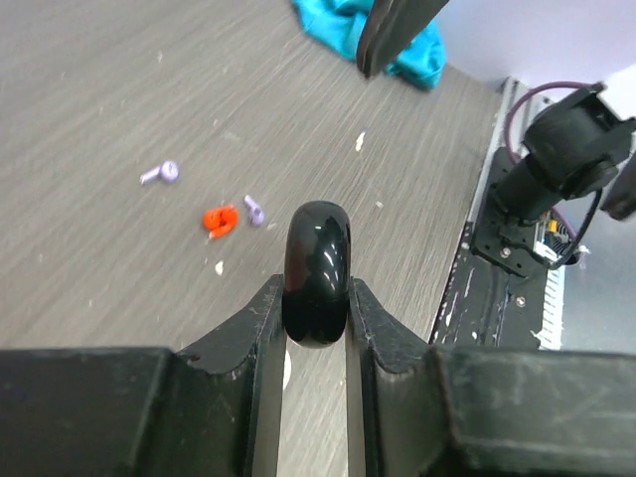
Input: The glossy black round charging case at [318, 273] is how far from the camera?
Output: About 4.5 inches from the camera.
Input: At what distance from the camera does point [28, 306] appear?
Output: Close to 10.6 inches.
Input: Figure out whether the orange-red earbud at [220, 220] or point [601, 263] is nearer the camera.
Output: The nearer one is the orange-red earbud at [220, 220].
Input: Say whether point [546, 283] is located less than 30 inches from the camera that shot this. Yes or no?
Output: yes
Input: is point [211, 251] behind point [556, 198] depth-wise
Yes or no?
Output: no
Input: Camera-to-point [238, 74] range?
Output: Somewhere near 18.1 inches.
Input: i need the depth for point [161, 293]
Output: Depth: 11.8 inches.
